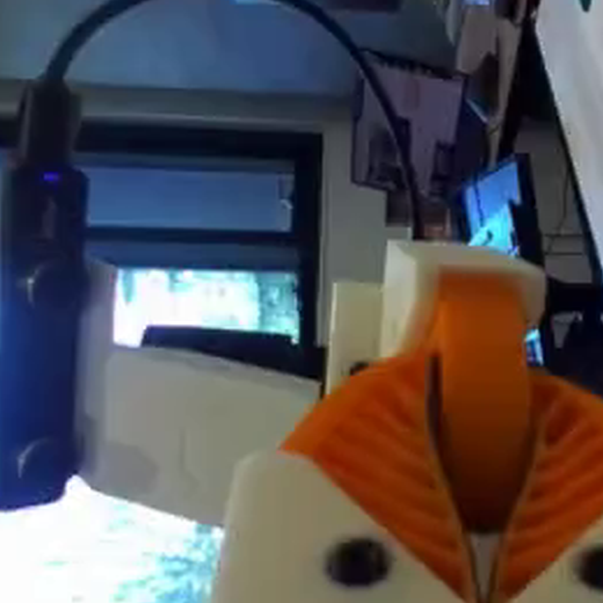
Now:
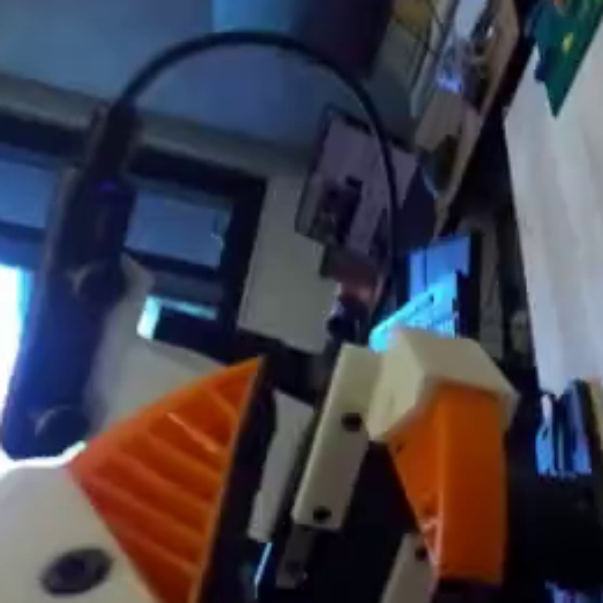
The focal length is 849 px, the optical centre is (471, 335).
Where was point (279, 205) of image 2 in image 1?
[335, 158]
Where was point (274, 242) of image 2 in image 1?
[337, 197]
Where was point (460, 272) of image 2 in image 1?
[512, 200]
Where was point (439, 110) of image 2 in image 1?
[474, 28]
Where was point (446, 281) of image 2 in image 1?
[501, 212]
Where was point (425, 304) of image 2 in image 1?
[485, 241]
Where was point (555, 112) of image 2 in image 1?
[585, 5]
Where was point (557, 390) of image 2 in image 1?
out of view
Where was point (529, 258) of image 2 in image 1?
[584, 176]
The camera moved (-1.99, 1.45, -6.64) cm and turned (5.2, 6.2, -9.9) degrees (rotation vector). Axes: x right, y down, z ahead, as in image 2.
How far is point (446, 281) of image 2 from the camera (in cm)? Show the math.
Same point in image 1: (501, 212)
Lens distortion: small
Corrected for the turn = (501, 212) rotated by (-5.2, -6.2, 9.9) degrees = (423, 289)
Disparity in x = 423 - 446 = -23 px
Pixels from centre = 423 - 471 = -48 px
Depth = (focal length * move right - pixels from centre * move ahead) / disparity = (849 * (-1.99) - (-48) * (-6.64)) / (-23) = (-1689.51 - 318.72) / (-23) = -2008.23 / (-23) = 87.3 cm
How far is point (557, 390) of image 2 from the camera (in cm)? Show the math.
Same point in image 1: out of view, so can't triangulate
Depth: about 61.8 cm
